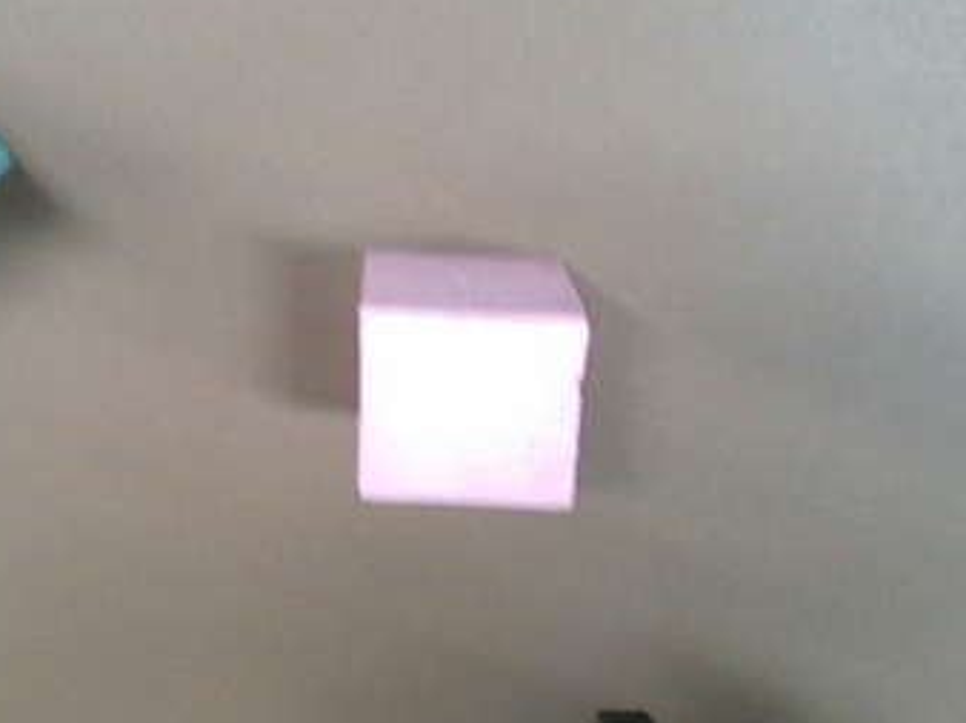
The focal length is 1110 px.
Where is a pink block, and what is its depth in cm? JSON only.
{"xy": [472, 341], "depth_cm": 31.2}
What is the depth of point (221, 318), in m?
0.378
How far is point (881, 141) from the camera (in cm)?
34.2
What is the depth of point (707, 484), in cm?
38.8
